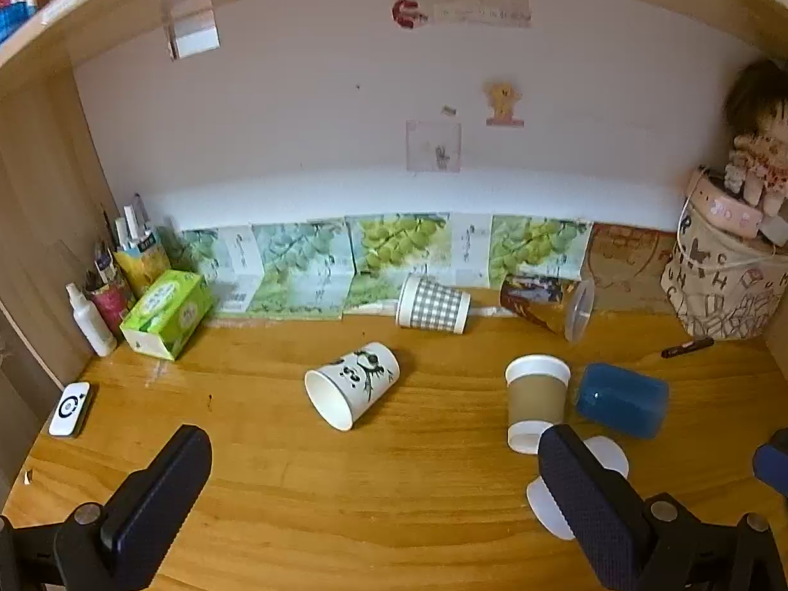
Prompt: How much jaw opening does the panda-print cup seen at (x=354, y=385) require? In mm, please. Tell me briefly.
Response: About 60mm, judging by the image.

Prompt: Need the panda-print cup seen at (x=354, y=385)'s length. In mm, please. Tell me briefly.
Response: I make the panda-print cup seen at (x=354, y=385) about 102mm.

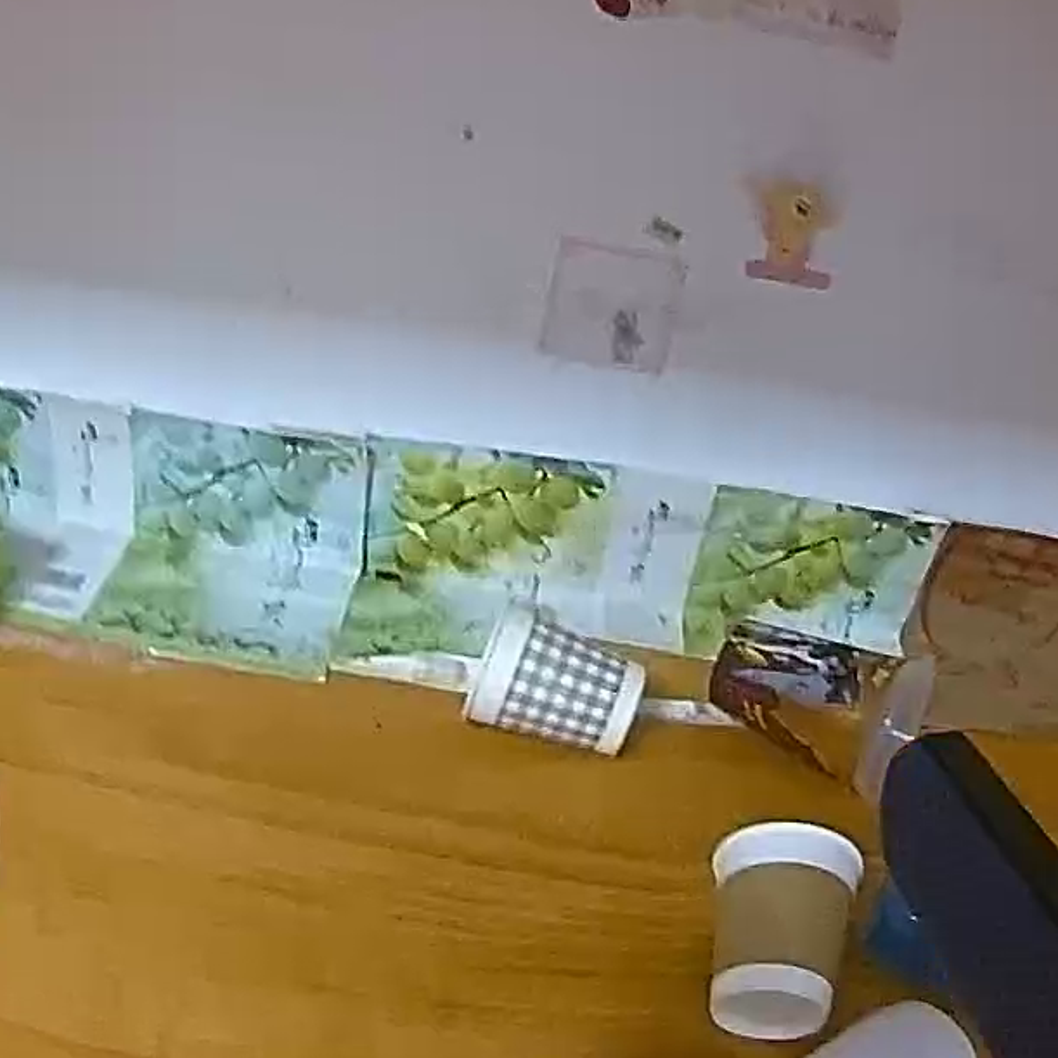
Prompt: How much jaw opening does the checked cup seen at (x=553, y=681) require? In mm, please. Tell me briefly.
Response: About 60mm, judging by the image.

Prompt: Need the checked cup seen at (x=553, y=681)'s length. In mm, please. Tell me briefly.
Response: I make the checked cup seen at (x=553, y=681) about 89mm.

